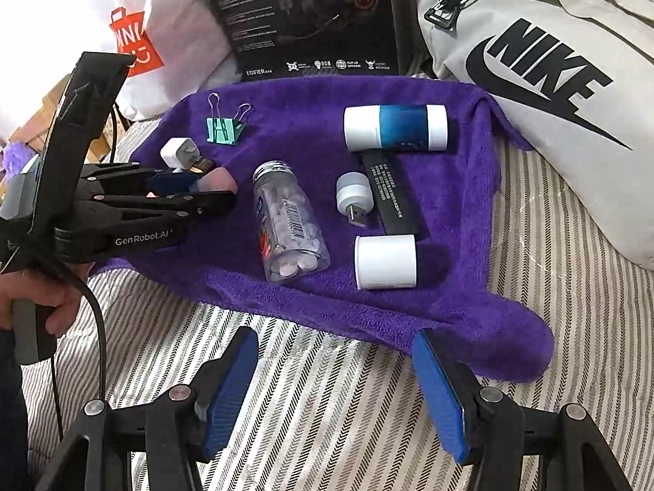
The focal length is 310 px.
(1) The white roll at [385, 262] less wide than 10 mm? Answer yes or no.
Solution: No.
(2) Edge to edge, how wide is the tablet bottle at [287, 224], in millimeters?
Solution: Roughly 34 mm.
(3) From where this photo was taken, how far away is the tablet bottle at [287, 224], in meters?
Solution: Roughly 0.171 m.
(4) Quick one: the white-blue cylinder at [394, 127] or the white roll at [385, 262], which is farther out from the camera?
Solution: The white-blue cylinder.
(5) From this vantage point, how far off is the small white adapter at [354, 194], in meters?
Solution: Roughly 0.188 m.
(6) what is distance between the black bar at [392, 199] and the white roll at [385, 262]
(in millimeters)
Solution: Roughly 55 mm.
